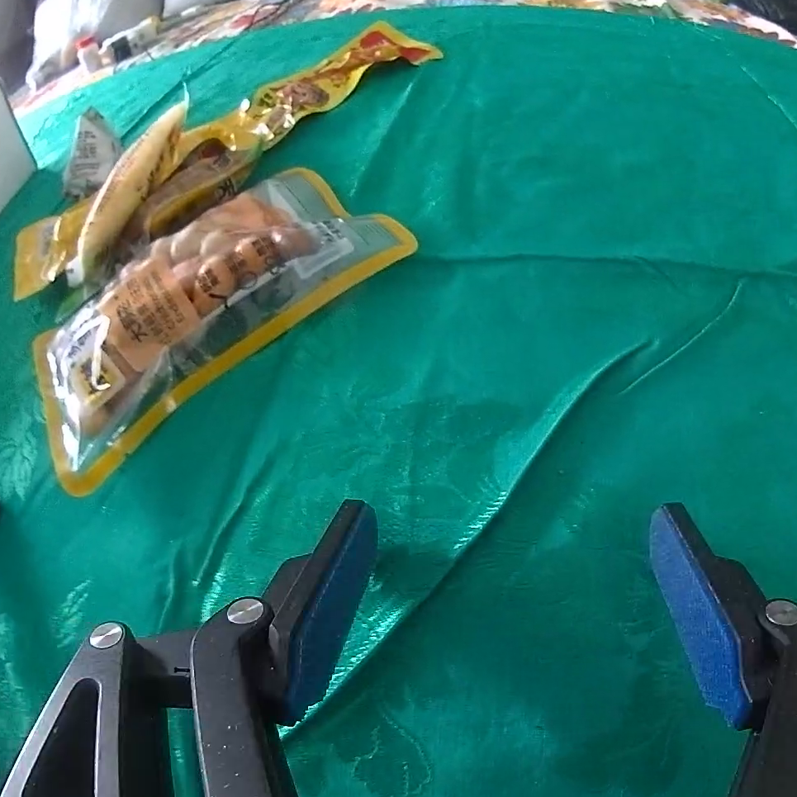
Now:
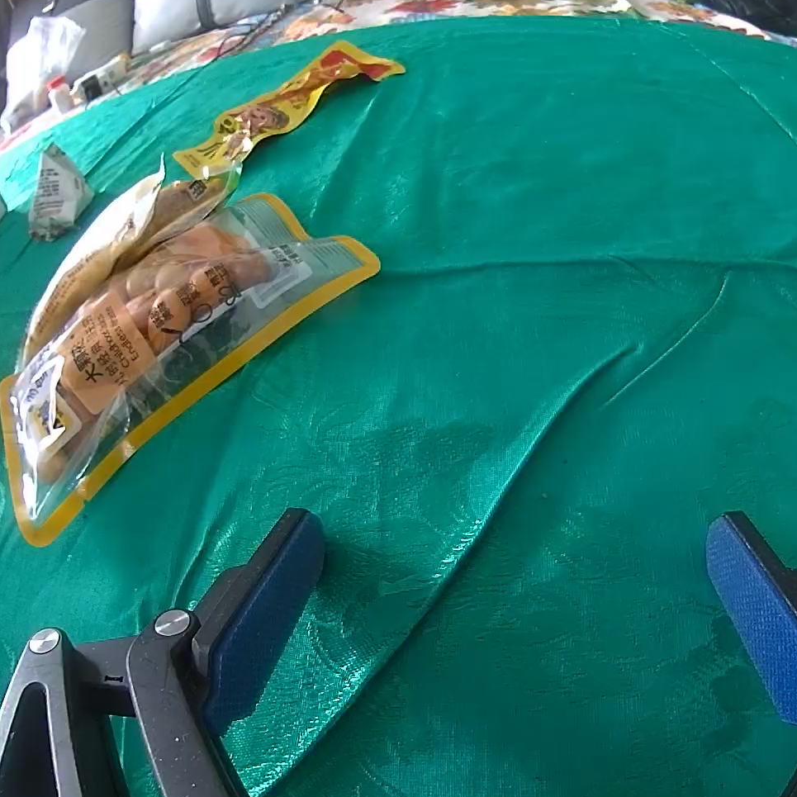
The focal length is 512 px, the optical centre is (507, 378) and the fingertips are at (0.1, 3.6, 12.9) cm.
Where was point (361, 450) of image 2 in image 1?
[396, 420]
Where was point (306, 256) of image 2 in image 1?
[348, 232]
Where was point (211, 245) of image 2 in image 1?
[254, 217]
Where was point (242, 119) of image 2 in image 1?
[283, 94]
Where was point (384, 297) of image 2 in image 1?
[421, 278]
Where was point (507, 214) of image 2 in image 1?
[540, 208]
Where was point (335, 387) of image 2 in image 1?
[373, 360]
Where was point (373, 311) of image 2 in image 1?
[411, 291]
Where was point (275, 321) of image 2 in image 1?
[316, 292]
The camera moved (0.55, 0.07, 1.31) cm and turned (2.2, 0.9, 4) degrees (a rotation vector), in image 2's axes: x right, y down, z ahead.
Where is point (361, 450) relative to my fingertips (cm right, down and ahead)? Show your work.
In image 1: (396, 420)
Lens distortion: too large to triangulate
Depth by eye: about 13.1 cm
Right of the camera: about -3.9 cm
Down from the camera: about 1.9 cm
Offset = (right, down, depth) - fingertips = (-3.9, 1.9, 13.1) - (0.1, 3.6, 12.9) = (-4.0, -1.7, 0.2) cm
Between the fingers? maybe
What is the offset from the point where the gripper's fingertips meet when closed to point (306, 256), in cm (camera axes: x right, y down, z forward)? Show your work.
In image 1: (348, 232)
Lens distortion: too large to triangulate
Depth by eye: about 16.0 cm
Right of the camera: about -6.8 cm
Down from the camera: about -4.1 cm
Offset = (right, down, depth) - fingertips = (-6.8, -4.1, 16.0) - (0.1, 3.6, 12.9) = (-6.9, -7.7, 3.1) cm
Between the fingers? no
